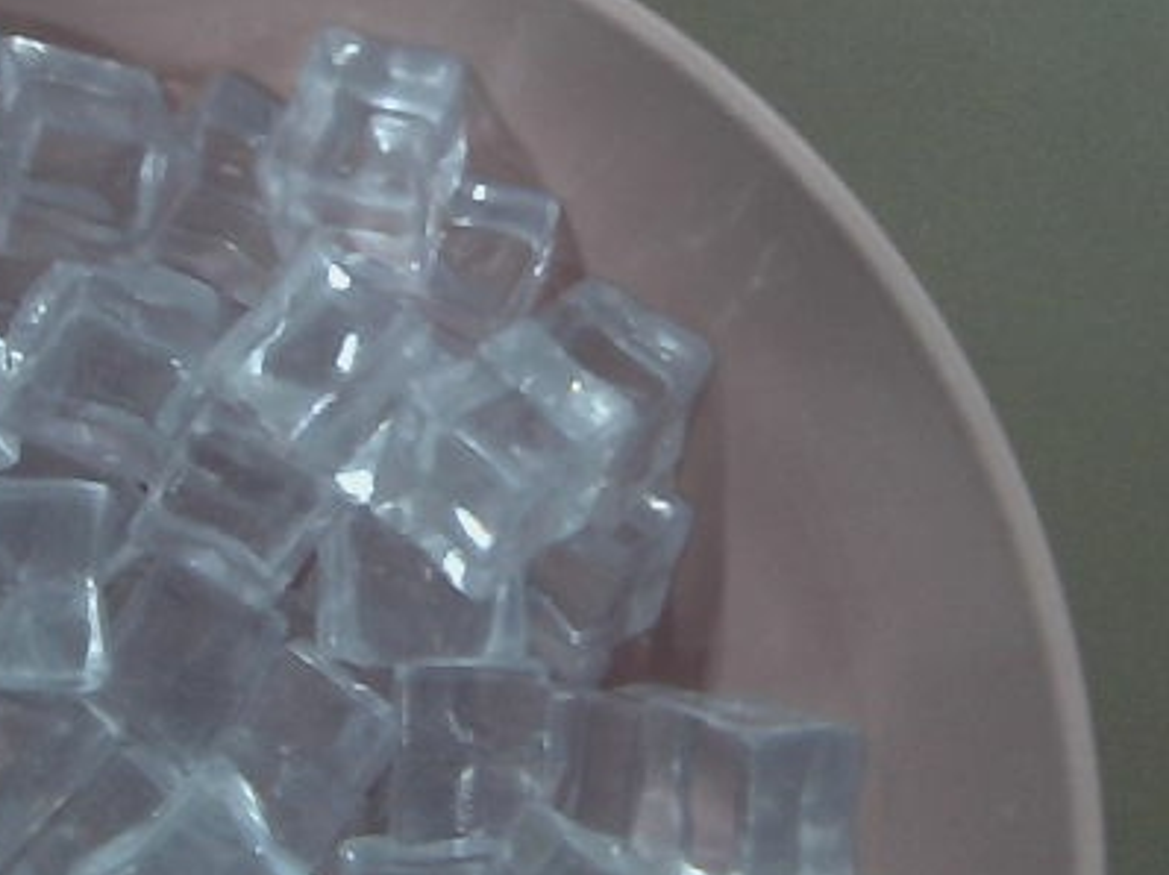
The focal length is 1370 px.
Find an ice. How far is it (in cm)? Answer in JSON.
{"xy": [4, 547], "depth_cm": 16.5}
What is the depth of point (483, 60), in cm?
16.6
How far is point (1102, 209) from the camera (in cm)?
26.0
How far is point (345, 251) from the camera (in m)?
0.175
